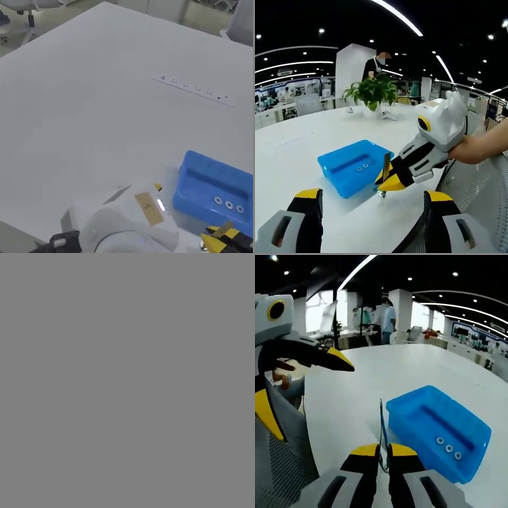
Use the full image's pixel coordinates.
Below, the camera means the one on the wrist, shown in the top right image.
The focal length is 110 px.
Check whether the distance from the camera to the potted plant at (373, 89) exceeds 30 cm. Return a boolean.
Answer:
true
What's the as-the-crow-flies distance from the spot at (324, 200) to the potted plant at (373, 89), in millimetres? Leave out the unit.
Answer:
648
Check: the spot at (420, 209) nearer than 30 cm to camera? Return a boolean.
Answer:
true
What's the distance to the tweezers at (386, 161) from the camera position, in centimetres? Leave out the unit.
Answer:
17
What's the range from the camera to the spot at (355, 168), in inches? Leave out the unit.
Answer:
11
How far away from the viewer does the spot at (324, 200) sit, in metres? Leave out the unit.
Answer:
0.17
